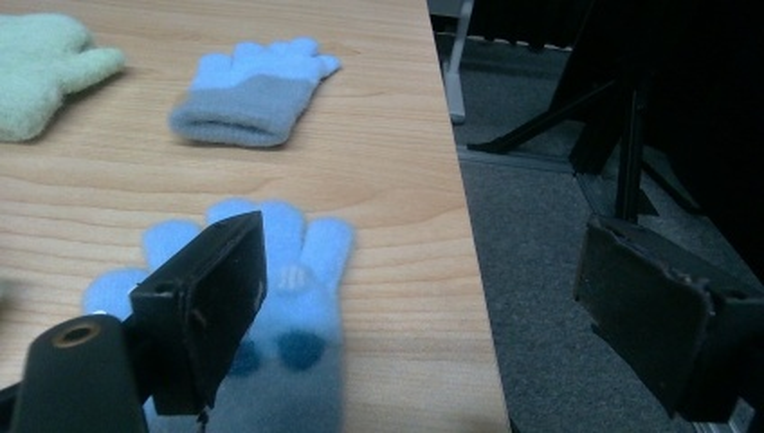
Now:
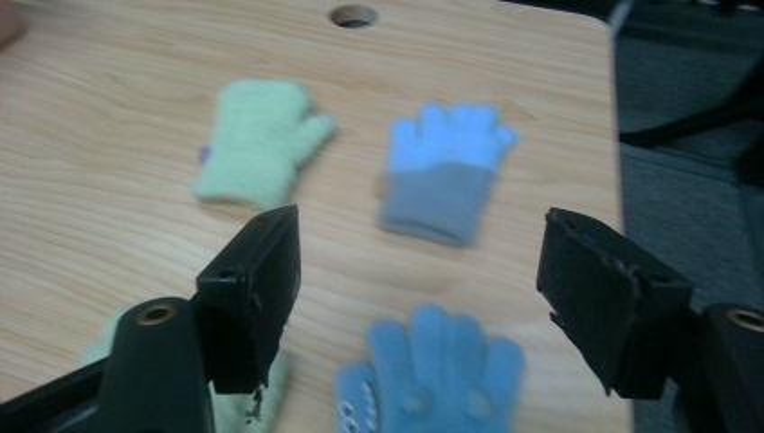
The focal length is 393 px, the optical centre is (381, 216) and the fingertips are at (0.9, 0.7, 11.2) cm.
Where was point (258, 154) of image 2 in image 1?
[4, 75]
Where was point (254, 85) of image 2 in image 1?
[11, 19]
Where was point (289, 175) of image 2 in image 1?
[50, 97]
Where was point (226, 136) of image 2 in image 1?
out of view
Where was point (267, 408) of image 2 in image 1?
out of view
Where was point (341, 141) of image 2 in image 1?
[137, 78]
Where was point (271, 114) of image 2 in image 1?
[29, 40]
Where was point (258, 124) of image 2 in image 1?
[8, 49]
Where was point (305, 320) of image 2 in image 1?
[58, 242]
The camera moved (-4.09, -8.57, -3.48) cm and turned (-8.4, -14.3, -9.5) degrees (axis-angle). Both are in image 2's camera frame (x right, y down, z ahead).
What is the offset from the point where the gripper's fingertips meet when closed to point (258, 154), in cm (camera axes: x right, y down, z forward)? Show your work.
Match in image 1: (4, 75)
Lens distortion: small
Corrected for the turn = (4, 75) rotated by (8.4, 14.3, 9.5) degrees = (168, -10)
Shift in y = -10 - 154 = -164 px
Pixels from centre = -10 - 216 = -226 px
Depth = (focal length × move down - pixels from centre × move ahead) / shift = (393 × (-8.57) - (-226) × (-3.48)) / (-164) = (-3368.01 - 786.48) / (-164) = -4154.49 / (-164) = 25.3 cm
Right of the camera = (x - centre x) × depth / focal length = (258 - 381) × 25.3 / 393 = -7.9 cm
Down from the camera = (y - centre y) × depth / focal length = (154 - 216) × 25.3 / 393 = -4.0 cm
From the fingertips = (right, down, depth) - fingertips = (-7.9, -4.0, 25.3) - (0.9, 0.7, 11.2) = (-8.8, -4.7, 14.1) cm
Between the fingers? no
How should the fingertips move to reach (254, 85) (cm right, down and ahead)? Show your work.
Match in image 1: (11, 19)
Lens distortion: small
Corrected for the turn = (11, 19) rotated by (8.4, 14.3, 9.5) degrees = (176, -65)
Shift in y = -65 - 85 = -150 px
Pixels from centre = -65 - 216 = -281 px
Depth = (focal length × move down - pixels from centre × move ahead) / shift = (393 × (-8.57) - (-281) × (-3.48)) / (-150) = (-3368.01 - 977.88) / (-150) = -4345.89 / (-150) = 29.0 cm
Right of the camera = (x - centre x) × depth / focal length = (254 - 381) × 29.0 / 393 = -9.4 cm
Down from the camera = (y - centre y) × depth / focal length = (85 - 216) × 29.0 / 393 = -9.7 cm
From the fingertips = (right, down, depth) - fingertips = (-9.4, -9.7, 29.0) - (0.9, 0.7, 11.2) = (-10.3, -10.4, 17.8) cm
Between the fingers? no
